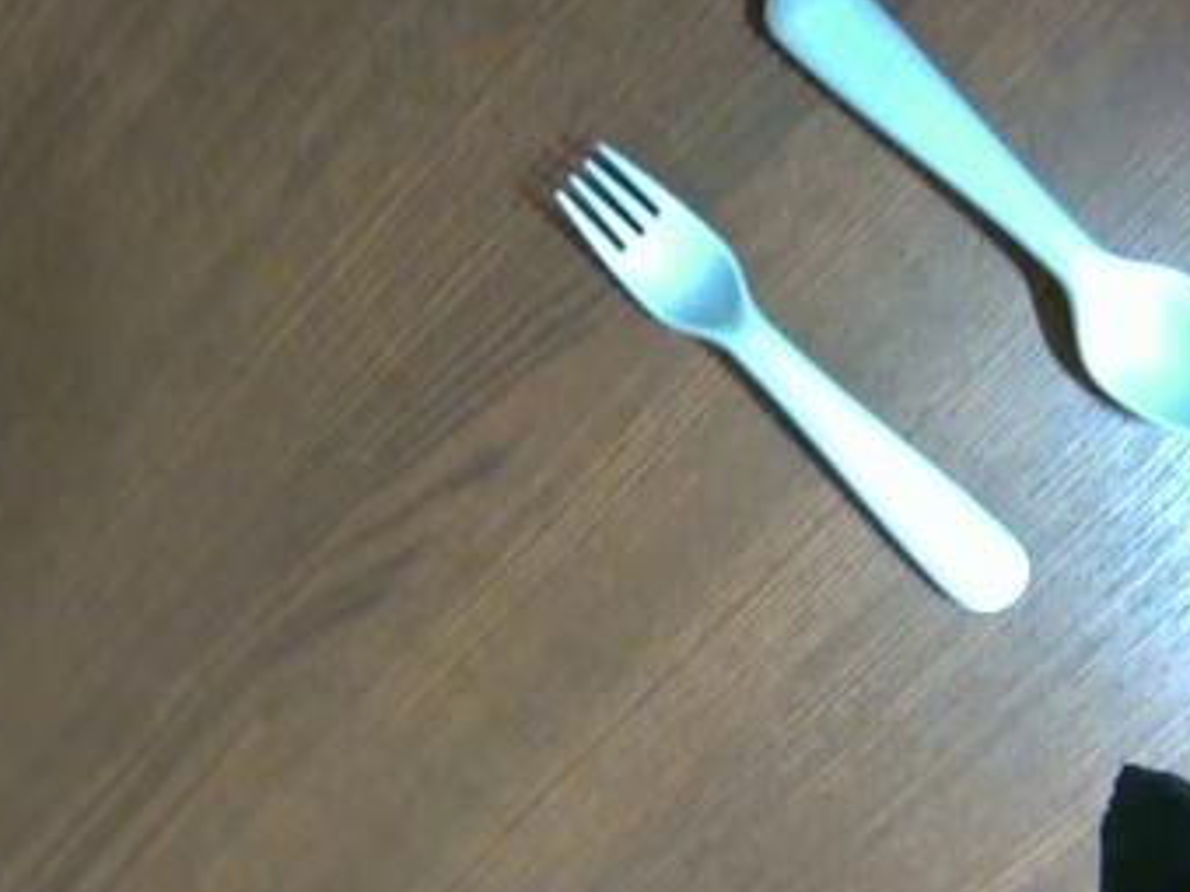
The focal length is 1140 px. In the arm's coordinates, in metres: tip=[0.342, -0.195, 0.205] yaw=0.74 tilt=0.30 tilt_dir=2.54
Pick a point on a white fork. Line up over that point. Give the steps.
White fork: pixel (666, 257)
Where the gripper would land: (559, 445)
Offset right in the picture ≈ 0.027 m
Offset up in the picture ≈ 0.049 m
Picture right, in the arm's axes = (cos(yaw), sin(yaw)) = (cos(0.74), sin(0.74)) = (0.738, 0.674)
Picture up, in the arm's axes = (-sin(yaw), cos(yaw)) = (-0.674, 0.738)
Move = offset right × picture right + offset up × picture up = 0.027 × (0.738, 0.674) + 0.049 × (-0.674, 0.738) = (-0.013, 0.054) m
New position = tip + move = (0.342, -0.195) + (-0.013, 0.054) = (0.329, -0.141) m
Length of the move = √((-0.013)² + 0.054²) = 0.056 m
Lined up to begin with (within 0.02 m)? 0.056 ≥ 0.02, so no
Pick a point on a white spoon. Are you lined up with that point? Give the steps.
White spoon: pixel (1174, 369)
Where the gripper would land: (559, 445)
Offset right in the picture ≈ 0.155 m
Offset up in the picture ≈ 0.023 m
Picture right, in the arm's axes = (cos(yaw), sin(yaw)) = (cos(0.74), sin(0.74)) = (0.738, 0.674)
Picture up, in the arm's axes = (-sin(yaw), cos(yaw)) = (-0.674, 0.738)
Move = offset right × picture right + offset up × picture up = 0.155 × (0.738, 0.674) + 0.023 × (-0.674, 0.738) = (0.099, 0.121) m
New position = tip + move = (0.342, -0.195) + (0.099, 0.121) = (0.441, -0.074) m
Length of the move = √(0.099² + 0.121²) = 0.156 m
Lined up (within 0.02 m)? 0.156 ≥ 0.02, so no
